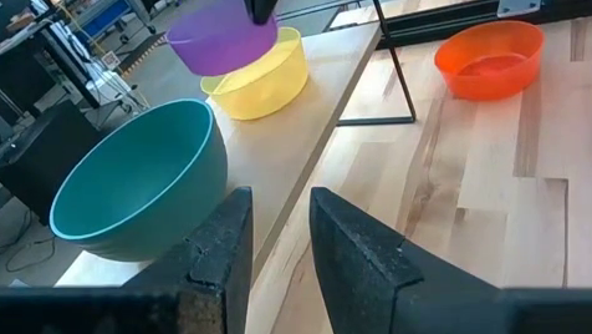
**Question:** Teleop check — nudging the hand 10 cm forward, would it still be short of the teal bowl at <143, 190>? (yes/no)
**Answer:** Yes

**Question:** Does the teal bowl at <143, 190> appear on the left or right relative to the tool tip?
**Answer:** Left

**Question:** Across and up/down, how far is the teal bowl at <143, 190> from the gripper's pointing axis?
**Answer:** 106 mm left, 124 mm down

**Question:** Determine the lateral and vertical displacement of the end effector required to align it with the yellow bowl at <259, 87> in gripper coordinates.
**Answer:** 3 mm right, 37 mm down

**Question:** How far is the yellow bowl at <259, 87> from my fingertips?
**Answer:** About 289 mm

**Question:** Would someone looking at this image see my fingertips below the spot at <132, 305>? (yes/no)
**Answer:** No

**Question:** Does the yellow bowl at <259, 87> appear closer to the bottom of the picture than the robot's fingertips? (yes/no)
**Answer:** No

